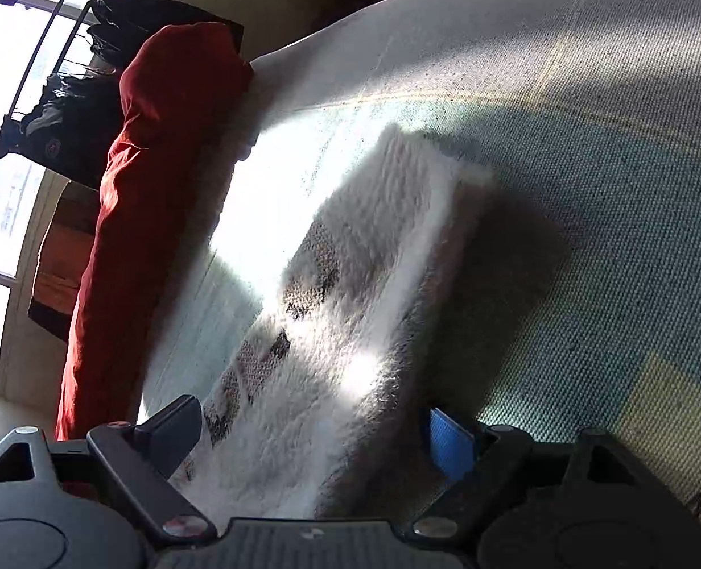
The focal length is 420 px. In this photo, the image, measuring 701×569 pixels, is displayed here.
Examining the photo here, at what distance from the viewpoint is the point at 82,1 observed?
1.538 metres

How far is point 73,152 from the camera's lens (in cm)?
112.9

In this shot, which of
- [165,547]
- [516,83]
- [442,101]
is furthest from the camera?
[442,101]

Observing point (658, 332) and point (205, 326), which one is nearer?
point (658, 332)

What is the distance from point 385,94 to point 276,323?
15.7 cm

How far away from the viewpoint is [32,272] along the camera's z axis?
191.5 centimetres

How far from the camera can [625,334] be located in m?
0.098

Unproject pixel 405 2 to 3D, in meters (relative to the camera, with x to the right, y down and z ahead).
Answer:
(0.051, -0.231, 0.291)

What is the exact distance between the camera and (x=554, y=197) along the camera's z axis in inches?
5.16

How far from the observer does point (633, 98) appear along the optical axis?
111mm

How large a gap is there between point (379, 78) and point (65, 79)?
1.985 meters

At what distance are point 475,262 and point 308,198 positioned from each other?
16.5 cm

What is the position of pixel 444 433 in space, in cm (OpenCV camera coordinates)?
(2.7, 4.1, 11.1)

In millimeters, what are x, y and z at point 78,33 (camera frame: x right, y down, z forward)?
(-1321, -1303, 1536)

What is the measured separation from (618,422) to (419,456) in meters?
0.073

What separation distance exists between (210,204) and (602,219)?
0.520 m

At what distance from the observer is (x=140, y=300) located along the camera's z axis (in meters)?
0.645

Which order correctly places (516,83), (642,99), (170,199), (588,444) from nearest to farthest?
(588,444), (642,99), (516,83), (170,199)

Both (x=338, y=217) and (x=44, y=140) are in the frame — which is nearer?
(x=338, y=217)

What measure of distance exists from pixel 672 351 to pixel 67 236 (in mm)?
1853

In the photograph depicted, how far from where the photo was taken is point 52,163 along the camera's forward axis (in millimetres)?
1131

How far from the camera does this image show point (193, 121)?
598 mm

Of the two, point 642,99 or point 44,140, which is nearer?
point 642,99
